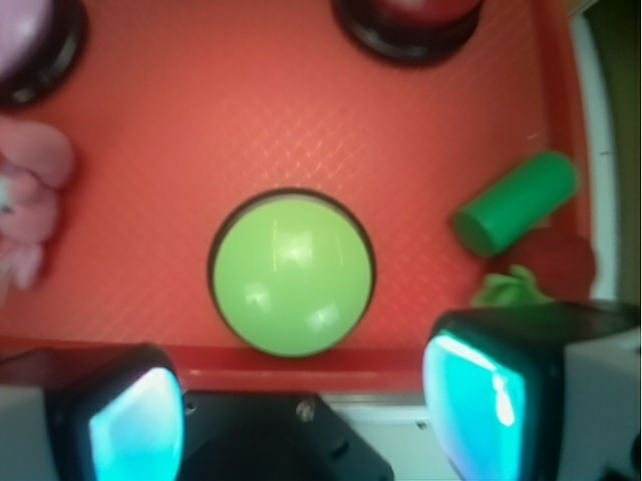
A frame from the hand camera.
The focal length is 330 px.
Taking 10cm as the threshold, is pixel 603,254 beyond it from the camera? Write 1 for yes and 0 for no. Answer: 1
What's the 3D distance pixel 569,246 to pixel 441,231? In cm, please. Digits only. Answer: 6.2
Compute the depth of pixel 441,231 in camera coordinates. In cm, please. Digits only. Answer: 18.3
